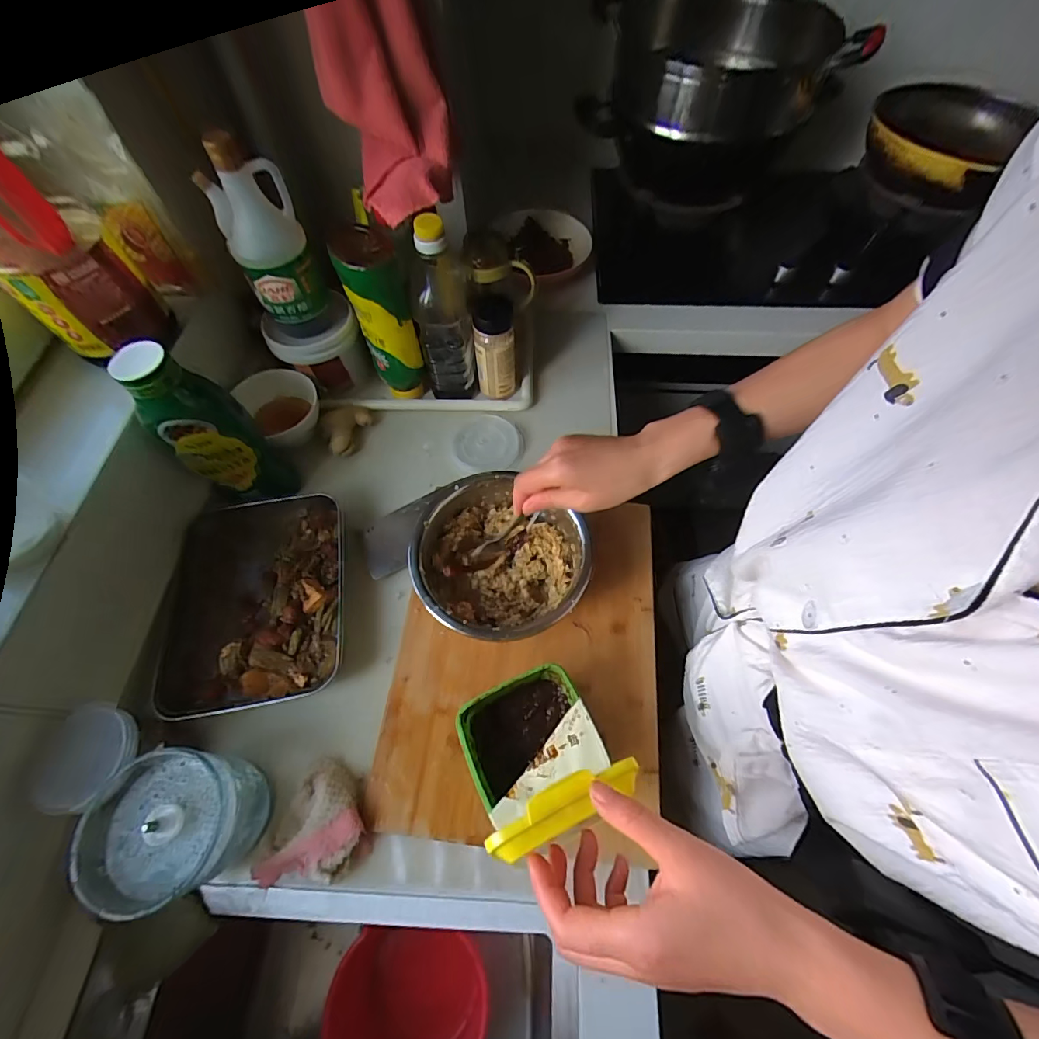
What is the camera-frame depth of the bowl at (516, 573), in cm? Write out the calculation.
Edges: (408, 556), (592, 556)
Physical size parallel to the image plane ≈ 21.6 cm
Size in the image = 592 − 408 = 184 px
Focal length ≈ 450 px
Distance from the camera = focal length × physical size ÷ size in the image = 450 × 21.6 ÷ 184 = 52.8 cm
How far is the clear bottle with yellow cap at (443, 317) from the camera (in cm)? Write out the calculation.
Edges: (427, 211), (454, 399)
Physical size parallel to the image plane ≈ 26.7 cm
Size in the image = √((454 − 427)² + (399 − 211)²) = 190 px
Distance from the camera = focal length × physical size ÷ size in the image = 450 × 26.7 ÷ 190 = 63.2 cm
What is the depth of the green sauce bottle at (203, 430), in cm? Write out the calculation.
Edges: (125, 345), (282, 497)
Physical size parallel to the image plane ≈ 25.6 cm
Size in the image = √((282 − 125)² + (497 − 345)²) = 219 px
Distance from the camera = focal length × physical size ÷ size in the image = 450 × 25.6 ÷ 219 = 52.6 cm
